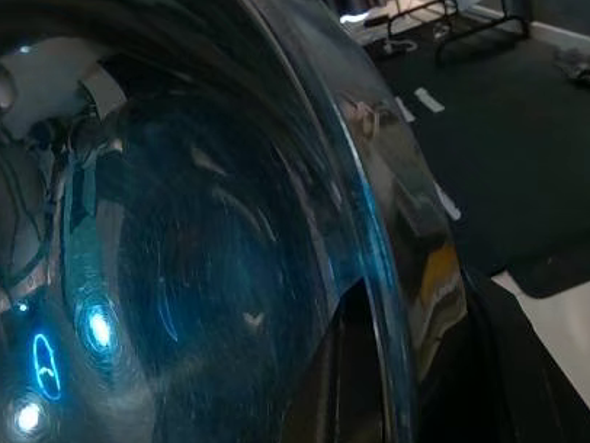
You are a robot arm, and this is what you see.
Taking depth into account, what's the distance between the point at x=48, y=129 and the point at x=148, y=21? [inches] Round it. Number only.

2

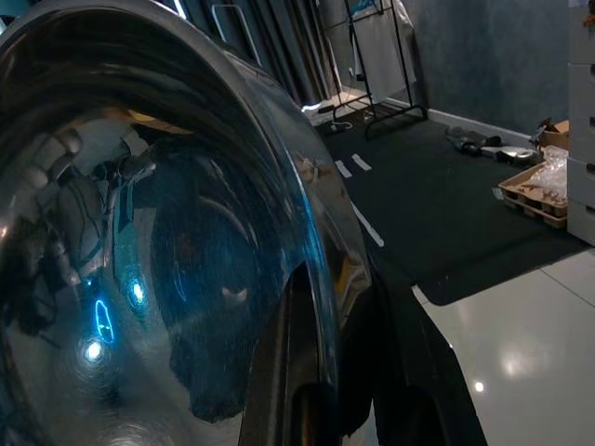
Taking depth into account, what's the distance between the point at x=10, y=110 and the point at x=74, y=338? [inches] Round it. Number only.

4

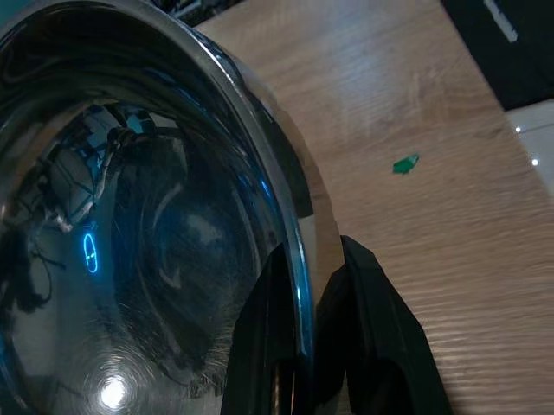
Taking depth into account, what's the distance between the point at x=523, y=193 and the point at x=305, y=74? [inches] Round it. Number only.

6

